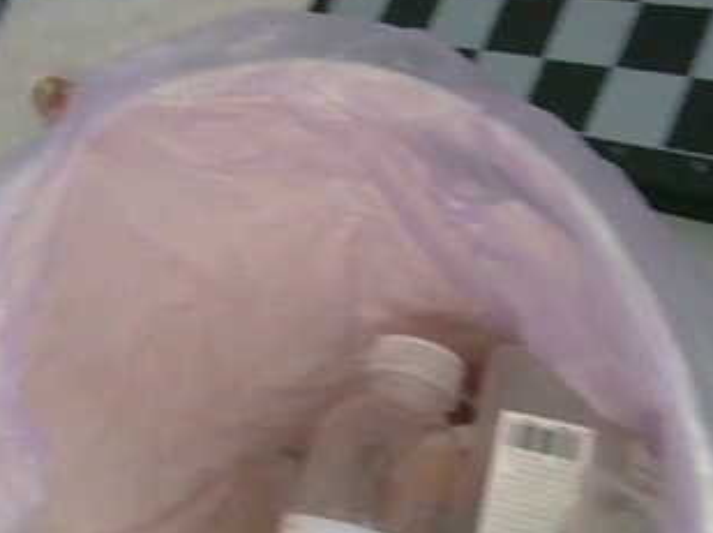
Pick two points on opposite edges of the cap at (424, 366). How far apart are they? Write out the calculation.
Real span ~ 4.0 cm
Opposite edges: (373, 346), (463, 381)
Span in pixels = sqrt((463 - 373)**2 + (381 - 346)**2) = 97 px
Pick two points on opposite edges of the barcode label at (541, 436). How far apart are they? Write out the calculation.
Real span ~ 3.2 cm
Opposite edges: (501, 428), (589, 447)
Span in pixels = sqrt((589 - 501)**2 + (447 - 428)**2) = 90 px
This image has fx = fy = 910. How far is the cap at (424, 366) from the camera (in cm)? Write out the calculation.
Distance = focal length * real span / span in pixels = 910 * 4.0 / 97 = 37.5 cm
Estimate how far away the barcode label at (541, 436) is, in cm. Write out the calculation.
Distance = focal length * real span / span in pixels = 910 * 3.2 / 90 = 32.4 cm
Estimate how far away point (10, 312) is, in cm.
31.9
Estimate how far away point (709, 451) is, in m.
0.166
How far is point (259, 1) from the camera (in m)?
0.716
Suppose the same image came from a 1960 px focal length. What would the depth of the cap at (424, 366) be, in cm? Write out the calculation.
Distance = focal length * real span / span in pixels = 1960 * 4.0 / 97 = 80.8 cm
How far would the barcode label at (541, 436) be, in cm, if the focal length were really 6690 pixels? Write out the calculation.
Distance = focal length * real span / span in pixels = 6690 * 3.2 / 90 = 237.9 cm
